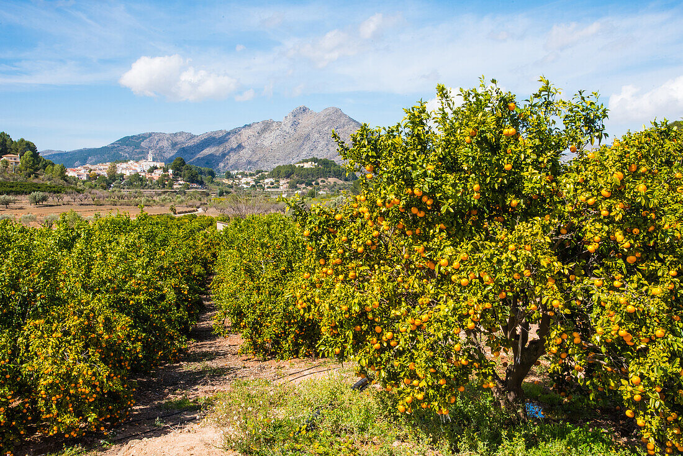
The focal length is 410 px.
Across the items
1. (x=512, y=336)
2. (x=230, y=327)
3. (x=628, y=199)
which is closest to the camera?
(x=628, y=199)

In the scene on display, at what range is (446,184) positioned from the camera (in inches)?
147

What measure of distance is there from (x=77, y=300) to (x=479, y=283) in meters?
5.80

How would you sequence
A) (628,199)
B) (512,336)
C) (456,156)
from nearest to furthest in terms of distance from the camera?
(628,199) → (456,156) → (512,336)

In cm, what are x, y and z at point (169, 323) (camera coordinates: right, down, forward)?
(-384, 215, 908)

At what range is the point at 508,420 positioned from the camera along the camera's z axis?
515cm

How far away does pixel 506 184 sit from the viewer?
3.91m

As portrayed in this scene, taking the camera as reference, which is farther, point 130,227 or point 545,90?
point 130,227

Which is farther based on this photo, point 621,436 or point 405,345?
point 621,436

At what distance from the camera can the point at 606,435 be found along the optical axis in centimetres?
482

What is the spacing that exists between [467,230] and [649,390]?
6.44 feet

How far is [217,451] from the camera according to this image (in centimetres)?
505

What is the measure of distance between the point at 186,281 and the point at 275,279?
15.3 ft

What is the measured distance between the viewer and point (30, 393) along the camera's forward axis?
206 inches

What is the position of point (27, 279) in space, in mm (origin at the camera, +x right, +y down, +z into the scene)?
(-4465, 727, 5762)

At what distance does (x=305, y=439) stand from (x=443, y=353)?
7.08ft

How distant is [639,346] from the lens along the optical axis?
3289mm

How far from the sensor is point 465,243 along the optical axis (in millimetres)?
3592

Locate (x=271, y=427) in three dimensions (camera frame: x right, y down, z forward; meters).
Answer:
(-0.88, 2.48, 5.07)

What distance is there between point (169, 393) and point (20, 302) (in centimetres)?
303

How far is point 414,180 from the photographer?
3855 millimetres

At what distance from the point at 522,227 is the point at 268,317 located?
655 centimetres

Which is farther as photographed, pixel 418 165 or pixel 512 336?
pixel 512 336
